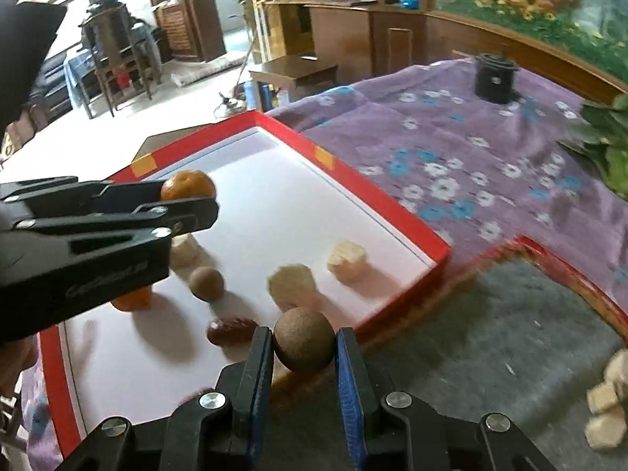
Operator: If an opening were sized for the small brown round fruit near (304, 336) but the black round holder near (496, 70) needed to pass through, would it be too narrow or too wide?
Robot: Too narrow.
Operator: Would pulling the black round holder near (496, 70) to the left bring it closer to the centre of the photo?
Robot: Yes.
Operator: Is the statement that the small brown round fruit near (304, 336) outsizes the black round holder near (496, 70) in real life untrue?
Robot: Yes.
